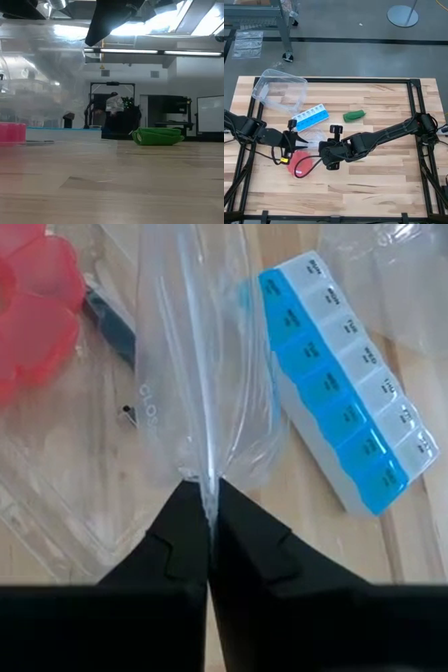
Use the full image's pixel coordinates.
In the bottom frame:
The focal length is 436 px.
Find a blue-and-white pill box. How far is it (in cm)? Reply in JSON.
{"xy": [343, 391], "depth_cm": 31.2}
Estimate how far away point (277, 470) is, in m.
0.31
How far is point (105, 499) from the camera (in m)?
0.26
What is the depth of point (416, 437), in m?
0.33
